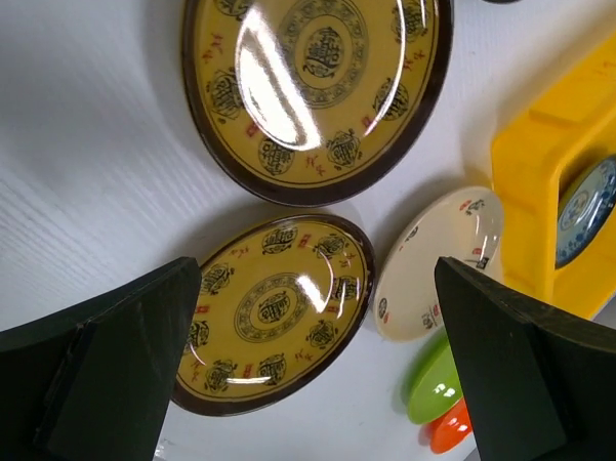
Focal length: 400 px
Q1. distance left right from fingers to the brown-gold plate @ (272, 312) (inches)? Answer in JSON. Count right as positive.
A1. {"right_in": -1.3}

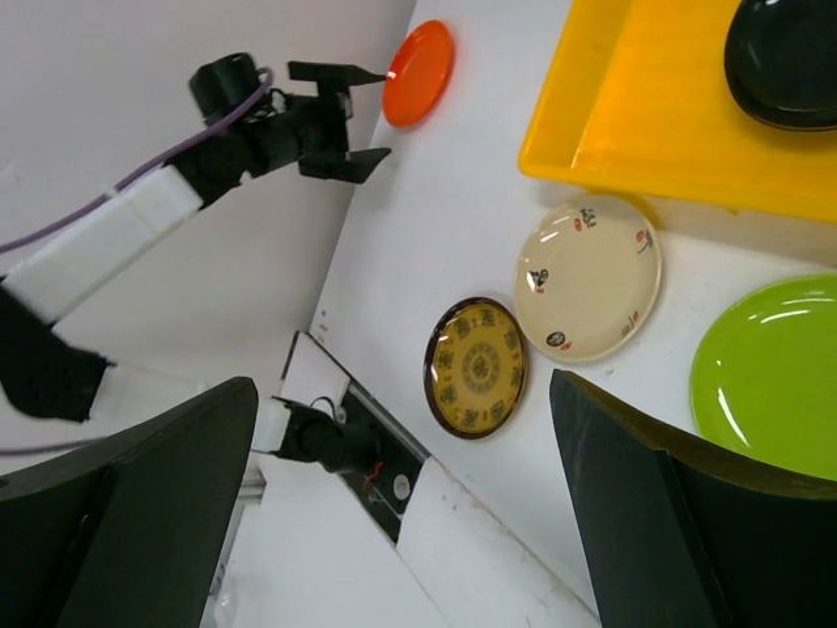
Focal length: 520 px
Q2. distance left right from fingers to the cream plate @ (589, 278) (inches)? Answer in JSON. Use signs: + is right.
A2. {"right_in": 6.2}

